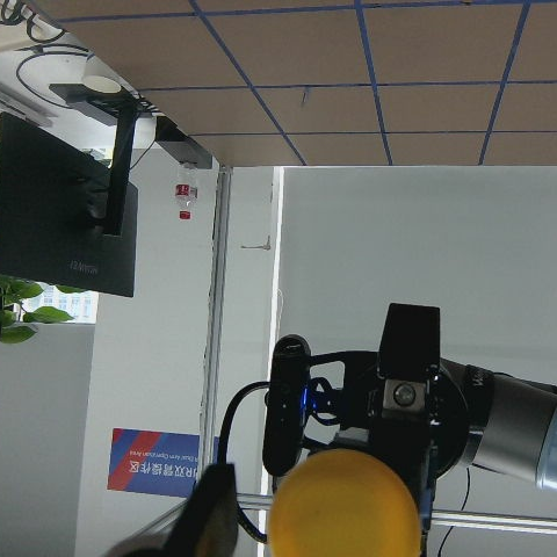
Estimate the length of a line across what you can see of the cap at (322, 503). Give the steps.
Actual size ~ 4.7 cm
Opposite edges: (273, 503), (414, 503)
Size in pixels = 414 - 273 = 141 px
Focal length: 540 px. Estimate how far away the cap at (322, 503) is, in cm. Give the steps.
Depth = focal length * actual size / size in pixels = 540 * 4.7 / 141 = 18.0 cm
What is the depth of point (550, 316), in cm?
250.3
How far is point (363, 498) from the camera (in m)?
0.174
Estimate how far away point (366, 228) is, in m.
2.649
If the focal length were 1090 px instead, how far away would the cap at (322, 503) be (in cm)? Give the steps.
Depth = focal length * actual size / size in pixels = 1090 * 4.7 / 141 = 36.3 cm
